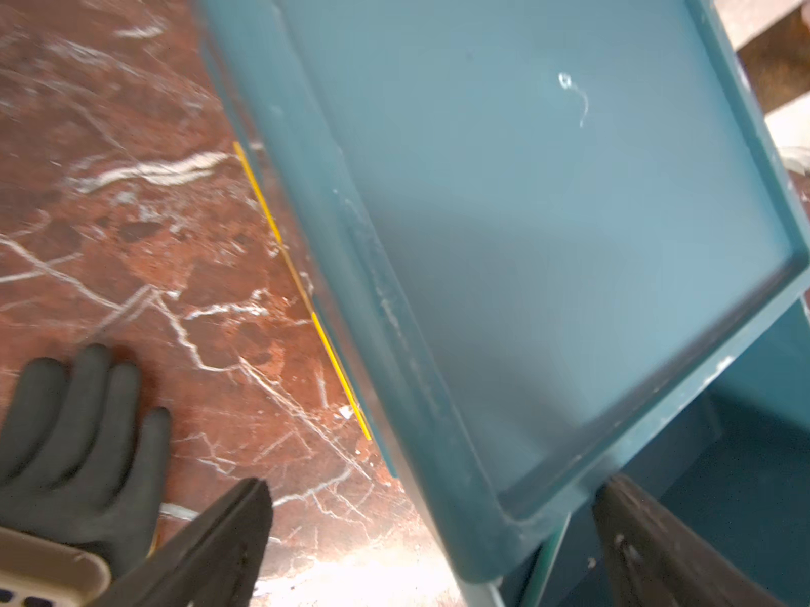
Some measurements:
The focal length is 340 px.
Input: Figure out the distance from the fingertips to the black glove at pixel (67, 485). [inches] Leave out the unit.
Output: 9.9
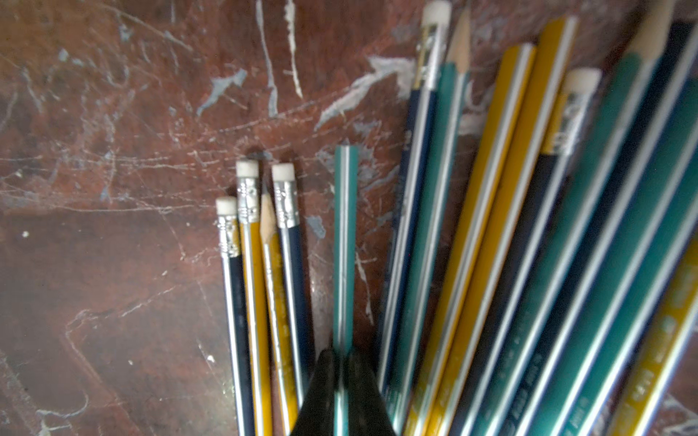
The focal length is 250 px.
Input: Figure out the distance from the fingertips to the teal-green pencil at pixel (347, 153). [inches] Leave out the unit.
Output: 2.8
